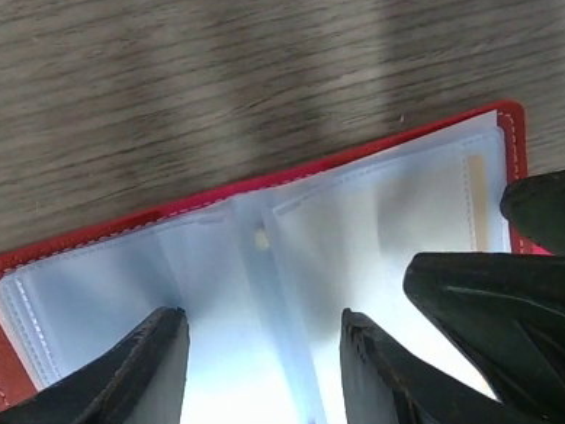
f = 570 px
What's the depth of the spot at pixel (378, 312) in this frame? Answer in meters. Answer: approx. 0.168 meters
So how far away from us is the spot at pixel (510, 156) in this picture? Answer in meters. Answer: approx. 0.164 meters
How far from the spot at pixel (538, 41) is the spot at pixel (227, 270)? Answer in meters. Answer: approx. 0.103 meters
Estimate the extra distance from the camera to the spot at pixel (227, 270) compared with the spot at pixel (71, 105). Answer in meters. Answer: approx. 0.022 meters
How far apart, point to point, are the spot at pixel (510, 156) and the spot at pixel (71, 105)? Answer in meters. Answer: approx. 0.118 meters
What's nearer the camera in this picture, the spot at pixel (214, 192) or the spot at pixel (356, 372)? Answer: the spot at pixel (356, 372)
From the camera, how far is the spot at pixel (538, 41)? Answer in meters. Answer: approx. 0.154 meters
